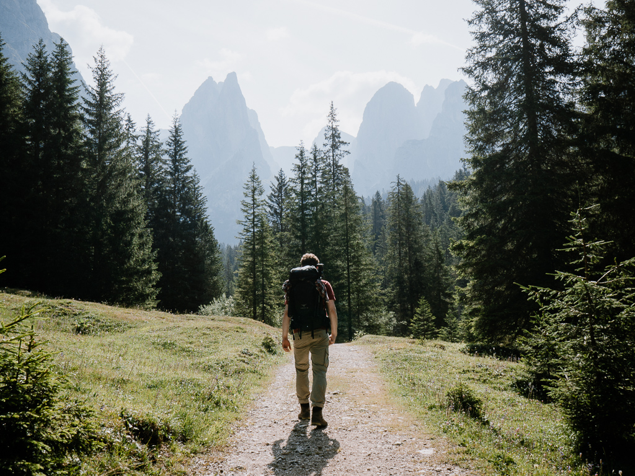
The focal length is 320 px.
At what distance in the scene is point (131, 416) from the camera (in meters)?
4.48

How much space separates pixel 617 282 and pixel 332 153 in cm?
3634

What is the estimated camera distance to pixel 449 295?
148ft

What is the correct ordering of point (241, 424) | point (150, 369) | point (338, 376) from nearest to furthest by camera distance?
point (241, 424) → point (150, 369) → point (338, 376)

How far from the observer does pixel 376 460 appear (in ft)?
14.9

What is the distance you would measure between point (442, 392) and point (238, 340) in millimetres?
10352

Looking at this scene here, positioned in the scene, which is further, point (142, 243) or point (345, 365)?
point (142, 243)

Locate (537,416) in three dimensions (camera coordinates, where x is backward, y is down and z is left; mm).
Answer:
(-6145, 3477, -4299)

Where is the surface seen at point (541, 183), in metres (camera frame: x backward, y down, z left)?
(-14.07, -2.42, -10.01)

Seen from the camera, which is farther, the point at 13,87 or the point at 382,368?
the point at 13,87

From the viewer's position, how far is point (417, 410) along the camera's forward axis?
21.4 feet

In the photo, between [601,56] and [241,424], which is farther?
[601,56]

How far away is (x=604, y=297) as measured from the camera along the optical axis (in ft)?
15.5

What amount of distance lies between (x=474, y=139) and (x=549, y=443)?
1554 cm

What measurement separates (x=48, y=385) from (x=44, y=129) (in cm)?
3242

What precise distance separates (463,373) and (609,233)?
31.2ft

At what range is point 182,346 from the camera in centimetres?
1288

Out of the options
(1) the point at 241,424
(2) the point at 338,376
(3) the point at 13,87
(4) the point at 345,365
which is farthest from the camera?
(3) the point at 13,87

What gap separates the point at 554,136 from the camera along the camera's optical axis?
14906 millimetres

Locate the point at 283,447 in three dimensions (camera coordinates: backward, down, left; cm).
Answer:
(-487, 324, 52)

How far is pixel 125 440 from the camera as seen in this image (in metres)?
4.05

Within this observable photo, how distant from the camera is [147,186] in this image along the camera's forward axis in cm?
3922

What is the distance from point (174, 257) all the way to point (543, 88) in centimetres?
3721
